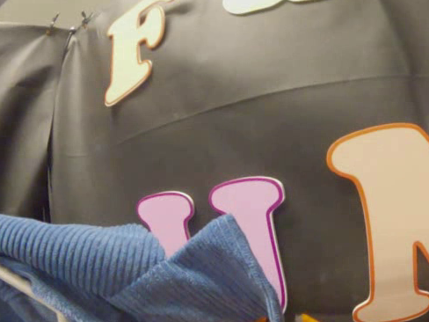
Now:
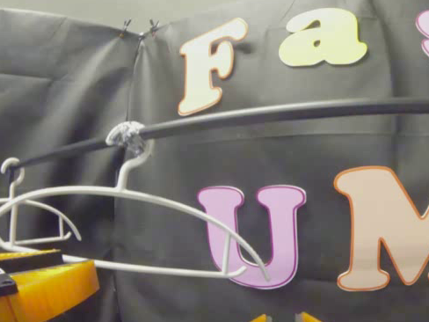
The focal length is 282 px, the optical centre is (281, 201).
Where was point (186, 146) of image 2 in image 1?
[118, 145]
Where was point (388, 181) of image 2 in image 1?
[418, 145]
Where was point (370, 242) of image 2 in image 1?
[399, 251]
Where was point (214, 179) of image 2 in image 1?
[155, 184]
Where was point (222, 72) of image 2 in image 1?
[152, 41]
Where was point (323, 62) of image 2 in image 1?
[283, 1]
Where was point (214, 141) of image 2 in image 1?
[147, 130]
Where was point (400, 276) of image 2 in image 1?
out of view
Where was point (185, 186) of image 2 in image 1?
[123, 201]
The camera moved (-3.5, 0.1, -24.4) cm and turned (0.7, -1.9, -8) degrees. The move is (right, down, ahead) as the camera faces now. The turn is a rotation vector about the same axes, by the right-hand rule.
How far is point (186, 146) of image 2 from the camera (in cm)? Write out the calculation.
Same point in image 1: (118, 145)
Lens distortion: too large to triangulate
Depth by eye ≈ 75.1 cm
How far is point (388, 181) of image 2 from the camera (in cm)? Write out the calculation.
Same point in image 1: (418, 145)
Lens distortion: too large to triangulate
Depth by eye ≈ 54.4 cm
